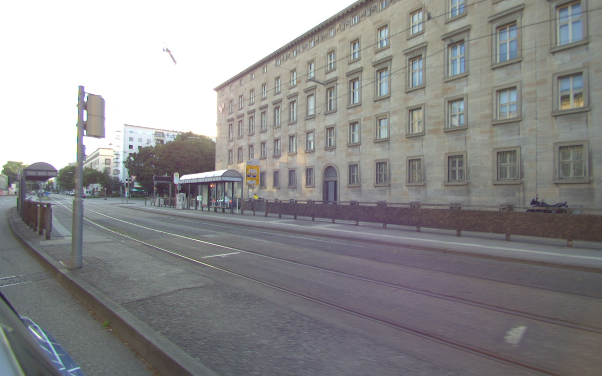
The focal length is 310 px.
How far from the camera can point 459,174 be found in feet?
77.9

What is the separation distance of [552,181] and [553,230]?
544 inches

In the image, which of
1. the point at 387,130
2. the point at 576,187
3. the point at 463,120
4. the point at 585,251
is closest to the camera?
the point at 585,251

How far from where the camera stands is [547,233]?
865cm

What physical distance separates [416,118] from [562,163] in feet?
34.7

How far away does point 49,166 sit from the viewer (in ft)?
54.0

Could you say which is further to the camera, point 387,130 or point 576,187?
point 387,130

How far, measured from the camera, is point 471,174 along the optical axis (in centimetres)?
2283

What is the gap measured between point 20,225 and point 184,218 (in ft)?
27.5

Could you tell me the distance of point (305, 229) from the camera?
1260cm

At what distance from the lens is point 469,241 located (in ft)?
30.5

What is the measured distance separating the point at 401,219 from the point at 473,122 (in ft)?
49.7

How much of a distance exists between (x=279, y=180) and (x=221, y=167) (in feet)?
57.1

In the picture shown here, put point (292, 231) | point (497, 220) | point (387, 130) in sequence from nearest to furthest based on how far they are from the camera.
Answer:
point (497, 220) < point (292, 231) < point (387, 130)

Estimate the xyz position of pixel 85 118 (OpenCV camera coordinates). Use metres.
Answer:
(-3.85, -1.21, 5.71)

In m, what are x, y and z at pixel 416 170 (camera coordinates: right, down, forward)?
(10.18, -1.33, 26.49)

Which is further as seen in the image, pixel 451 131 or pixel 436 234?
pixel 451 131

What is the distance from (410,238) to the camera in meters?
9.84

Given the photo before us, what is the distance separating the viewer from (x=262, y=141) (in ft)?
147

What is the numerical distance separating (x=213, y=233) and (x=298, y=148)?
88.3 ft

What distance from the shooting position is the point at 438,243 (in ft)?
29.3

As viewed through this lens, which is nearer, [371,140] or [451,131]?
[451,131]

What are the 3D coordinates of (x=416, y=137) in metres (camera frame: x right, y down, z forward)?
(10.07, -4.04, 26.26)
